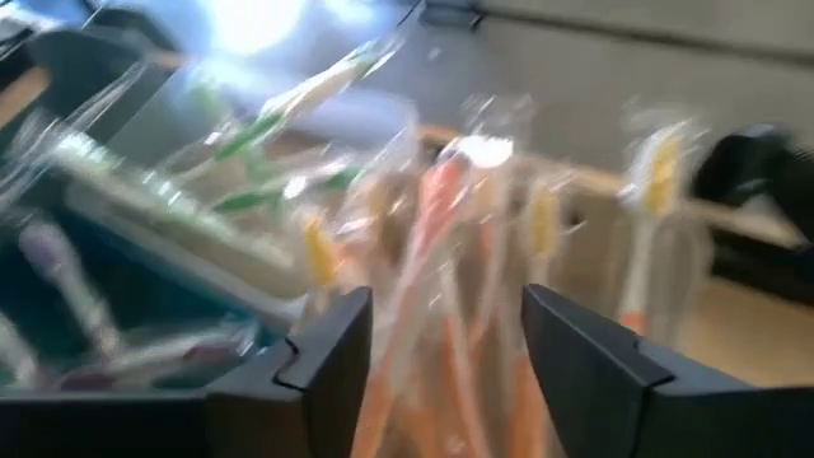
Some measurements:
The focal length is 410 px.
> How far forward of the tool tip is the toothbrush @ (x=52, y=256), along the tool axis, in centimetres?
9.8
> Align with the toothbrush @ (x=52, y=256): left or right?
left
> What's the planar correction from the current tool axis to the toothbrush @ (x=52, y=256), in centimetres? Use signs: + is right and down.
-20.1, 3.3
